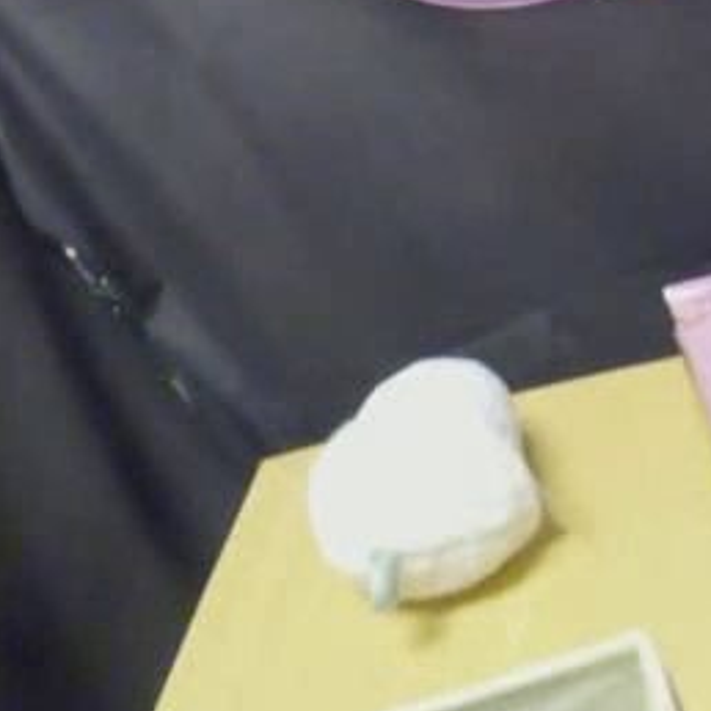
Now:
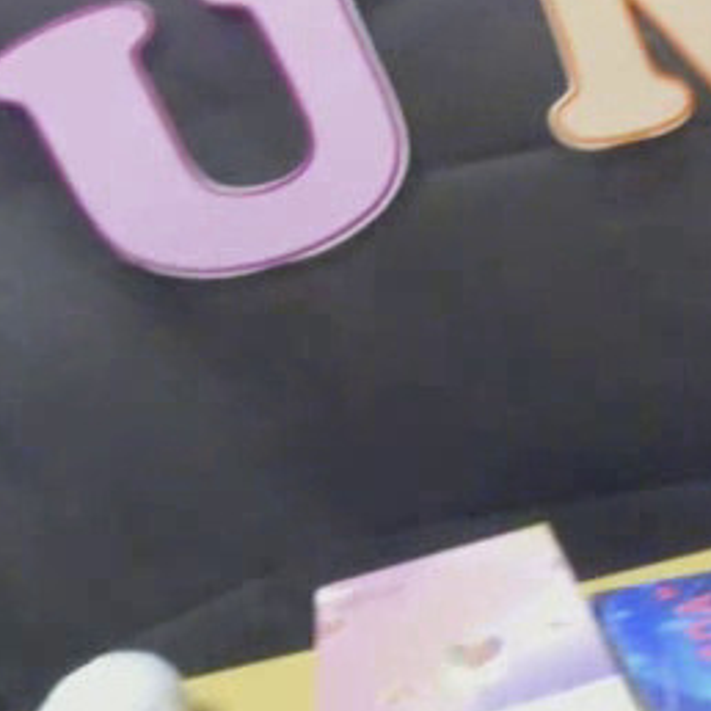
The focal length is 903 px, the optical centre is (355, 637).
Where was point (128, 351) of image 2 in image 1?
[403, 81]
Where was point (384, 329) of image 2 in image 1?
[689, 58]
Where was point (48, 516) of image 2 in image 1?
[328, 254]
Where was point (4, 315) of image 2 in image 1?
[271, 47]
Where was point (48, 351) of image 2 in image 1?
[323, 80]
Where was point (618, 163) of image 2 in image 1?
out of view
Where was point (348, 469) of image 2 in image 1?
[657, 201]
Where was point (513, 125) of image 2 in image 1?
out of view
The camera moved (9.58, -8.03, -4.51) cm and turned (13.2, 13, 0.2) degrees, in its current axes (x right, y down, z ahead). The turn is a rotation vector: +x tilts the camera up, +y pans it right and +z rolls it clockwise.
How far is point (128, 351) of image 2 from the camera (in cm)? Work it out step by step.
In image 1: (403, 81)
Lens distortion: too large to triangulate
Depth by eye ≈ 73.5 cm
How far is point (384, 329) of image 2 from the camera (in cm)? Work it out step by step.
In image 1: (689, 58)
Lens distortion: too large to triangulate
Depth by eye ≈ 72.3 cm
